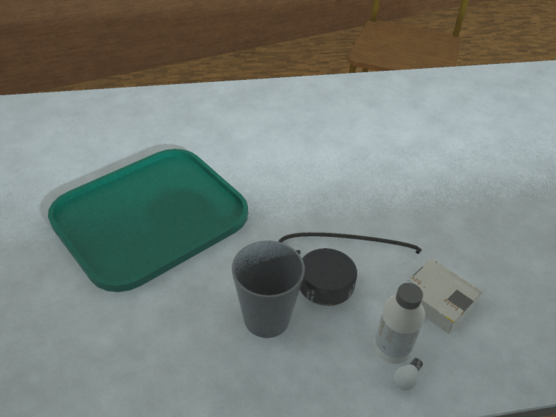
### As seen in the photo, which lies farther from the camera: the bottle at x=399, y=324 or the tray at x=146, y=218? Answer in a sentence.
Between the tray at x=146, y=218 and the bottle at x=399, y=324, the one that lies farther from the camera is the tray.

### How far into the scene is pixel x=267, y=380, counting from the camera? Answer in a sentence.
Pixel x=267, y=380 has a depth from the camera of 68.4 centimetres.

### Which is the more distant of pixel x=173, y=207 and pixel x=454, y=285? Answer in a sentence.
Of pixel x=173, y=207 and pixel x=454, y=285, the one sitting further away is pixel x=173, y=207.

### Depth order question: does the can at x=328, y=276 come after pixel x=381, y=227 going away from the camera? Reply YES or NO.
NO

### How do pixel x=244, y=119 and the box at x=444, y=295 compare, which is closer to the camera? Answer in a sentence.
Measured from the camera, the closer of pixel x=244, y=119 and the box at x=444, y=295 is the box at x=444, y=295.

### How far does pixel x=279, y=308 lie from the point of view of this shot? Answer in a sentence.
The depth of pixel x=279, y=308 is 66.8 centimetres.

